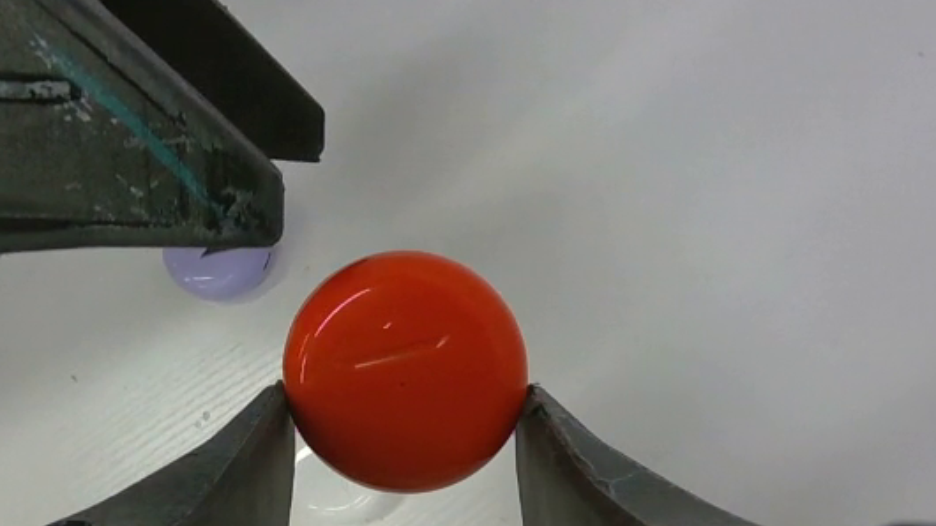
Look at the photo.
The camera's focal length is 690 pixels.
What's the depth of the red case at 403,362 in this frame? Roughly 5.1 in.
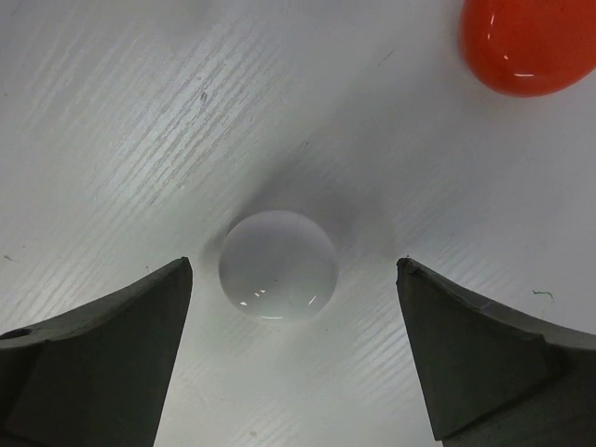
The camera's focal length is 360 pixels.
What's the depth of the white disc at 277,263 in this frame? Roughly 5.6 in.
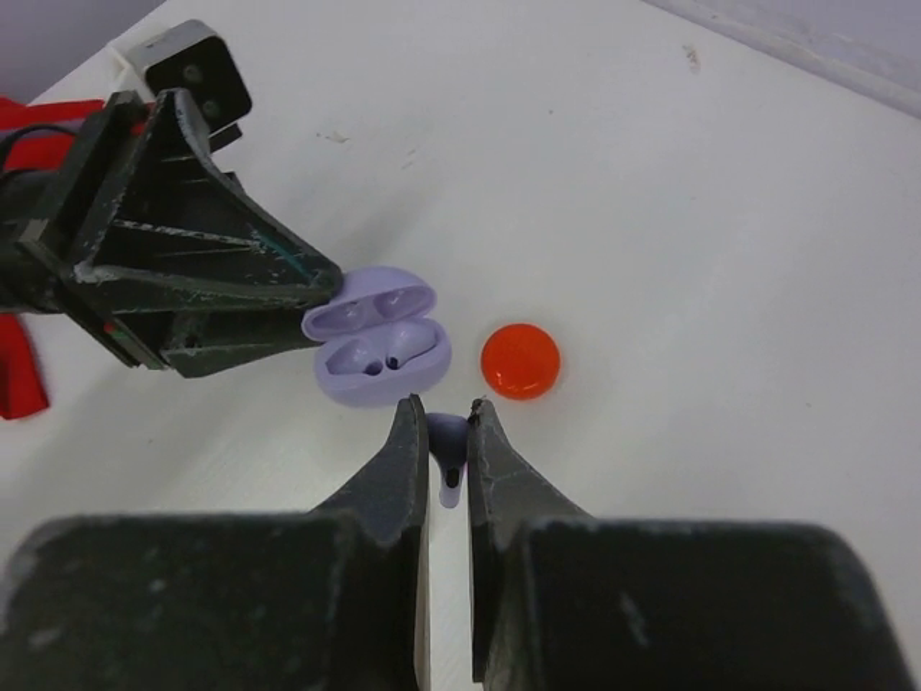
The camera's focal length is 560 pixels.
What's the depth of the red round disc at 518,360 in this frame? Roughly 13.5 in.
